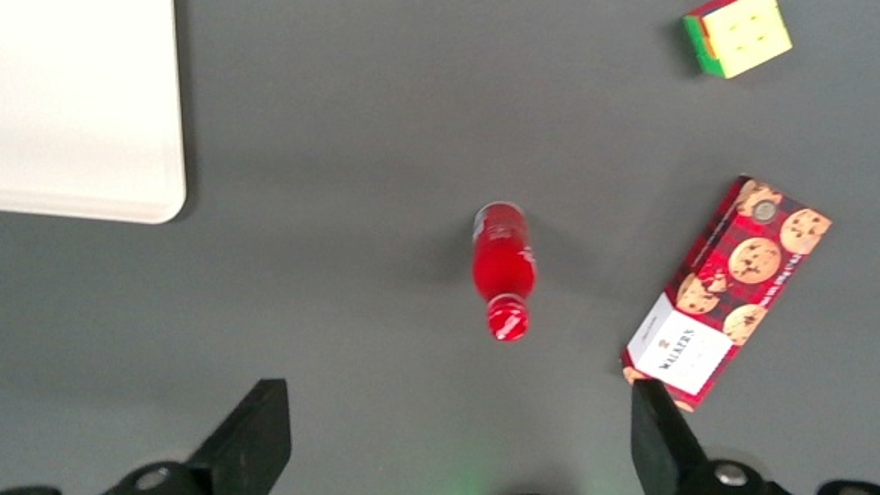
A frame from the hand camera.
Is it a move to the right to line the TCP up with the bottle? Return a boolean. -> true
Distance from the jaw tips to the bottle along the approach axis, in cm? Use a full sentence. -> In the gripper's forward direction, the gap from the tips to the bottle measures 29.5 centimeters.
